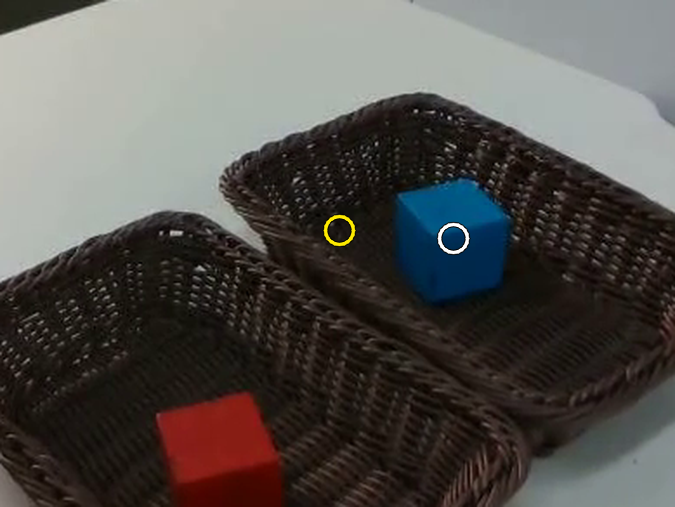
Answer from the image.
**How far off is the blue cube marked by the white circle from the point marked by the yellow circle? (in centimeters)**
11.5

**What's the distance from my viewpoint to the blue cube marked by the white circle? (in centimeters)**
62.2

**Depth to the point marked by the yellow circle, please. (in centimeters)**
71.6

